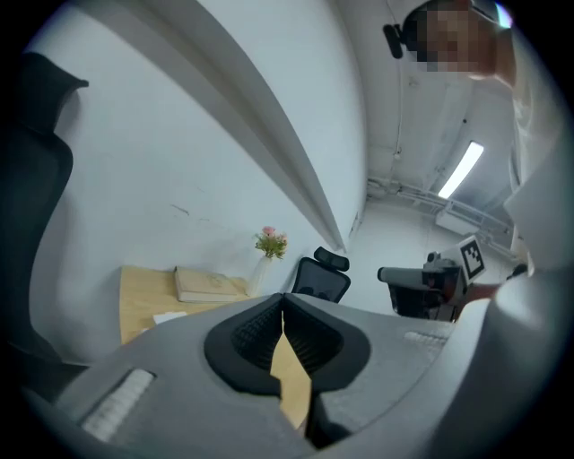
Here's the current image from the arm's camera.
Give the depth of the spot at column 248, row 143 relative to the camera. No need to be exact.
I'd estimate 0.54 meters.
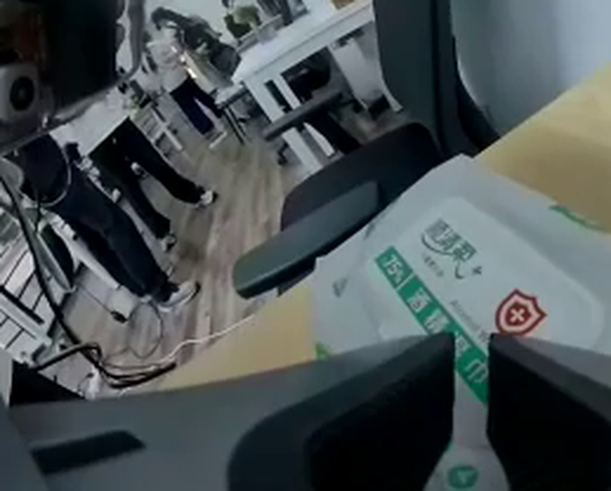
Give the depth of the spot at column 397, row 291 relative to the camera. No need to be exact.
I'd estimate 0.15 meters.
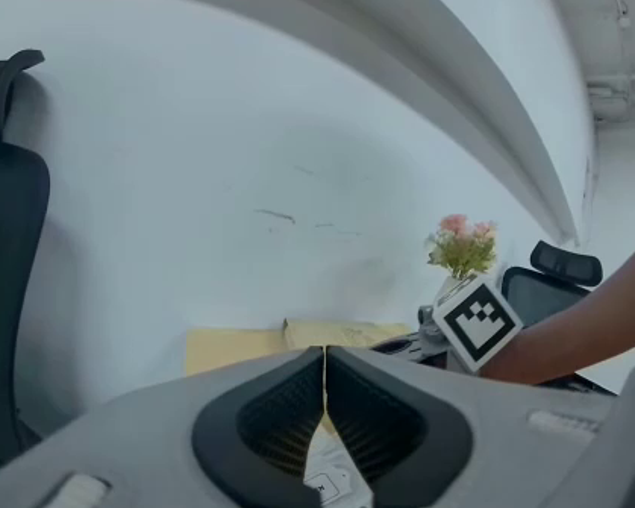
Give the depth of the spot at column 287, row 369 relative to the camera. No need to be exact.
I'd estimate 0.08 meters.
